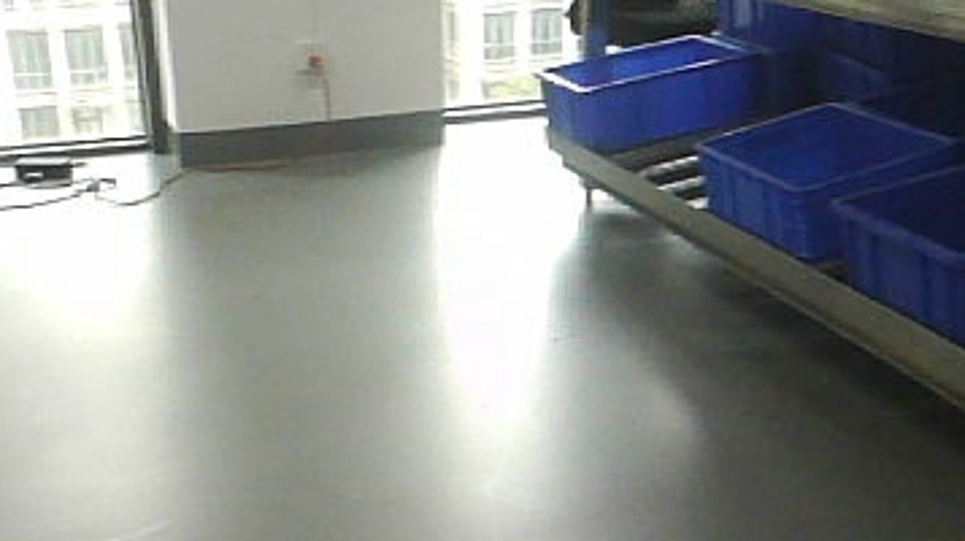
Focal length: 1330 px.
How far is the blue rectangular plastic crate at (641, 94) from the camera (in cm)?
292.6
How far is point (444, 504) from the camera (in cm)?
203.1
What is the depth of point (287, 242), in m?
3.302
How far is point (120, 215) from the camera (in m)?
3.598
